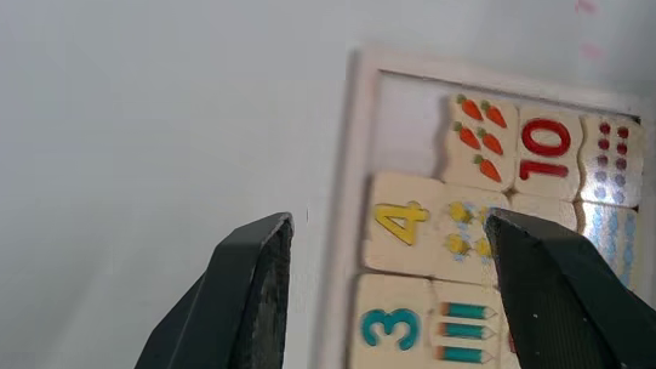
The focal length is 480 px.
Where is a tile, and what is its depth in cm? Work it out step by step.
Location: (552, 134)
Edges: (546, 195), (552, 110)
Size in the image = sqrt((552 - 546)^2 + (195 - 110)^2) = 85 px
True size ≈ 3.4 cm
Distance = focal length * true size / size in the image = 480 * 3.4 / 85 = 19.2 cm
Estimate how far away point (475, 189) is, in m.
0.181
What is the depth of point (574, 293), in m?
0.066
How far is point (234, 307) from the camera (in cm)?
6.4
